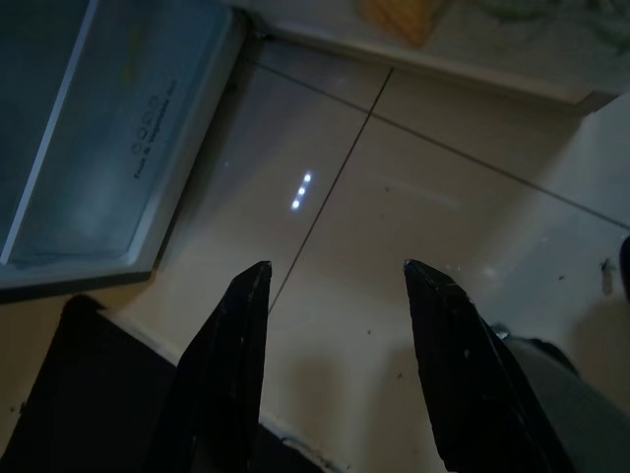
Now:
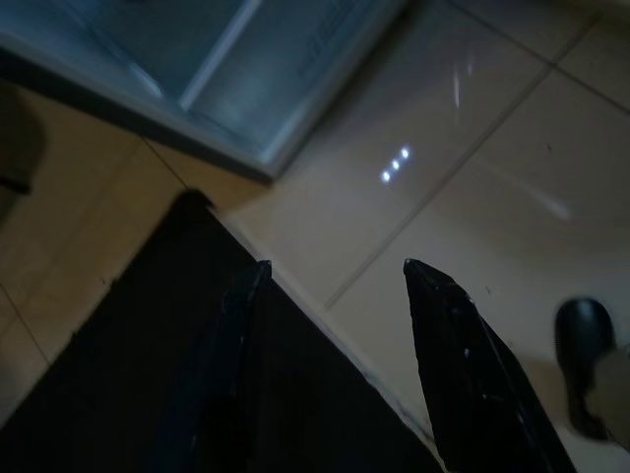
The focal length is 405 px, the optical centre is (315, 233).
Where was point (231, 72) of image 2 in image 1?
[47, 212]
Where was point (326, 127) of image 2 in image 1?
[187, 210]
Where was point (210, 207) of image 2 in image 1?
[100, 309]
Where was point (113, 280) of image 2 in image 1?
[22, 404]
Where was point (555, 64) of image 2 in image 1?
[370, 111]
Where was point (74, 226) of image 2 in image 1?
out of view
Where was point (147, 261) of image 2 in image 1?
[53, 376]
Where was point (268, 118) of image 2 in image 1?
[119, 223]
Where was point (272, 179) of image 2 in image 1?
[149, 272]
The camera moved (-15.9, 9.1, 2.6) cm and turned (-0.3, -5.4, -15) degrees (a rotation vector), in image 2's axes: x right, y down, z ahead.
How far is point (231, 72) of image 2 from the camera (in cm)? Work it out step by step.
In image 1: (47, 212)
Lens distortion: small
Corrected for the turn = (47, 212) rotated by (0.3, 5.4, 15) degrees = (112, 151)
Shift in x = 112 - 231 = -119 px
Pixels from centre = 112 - 315 = -203 px
Depth = (focal length · move right - pixels from centre · move ahead) / shift = (405 · (-15.9) - (-203) · 2.6) / (-119) = (-6439.5 - (-527.8)) / (-119) = -5911.7 / (-119) = 49.7 cm
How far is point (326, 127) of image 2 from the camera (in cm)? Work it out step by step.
In image 1: (187, 210)
Lens distortion: small
Corrected for the turn = (187, 210) rotated by (0.3, 5.4, 15) degrees = (238, 182)
Shift in x = 238 - 326 = -88 px
Pixels from centre = 238 - 315 = -77 px
Depth = (focal length · move right - pixels from centre · move ahead) / shift = (405 · (-15.9) - (-77) · 2.6) / (-88) = (-6439.5 - (-200.2)) / (-88) = -6239.3 / (-88) = 70.9 cm
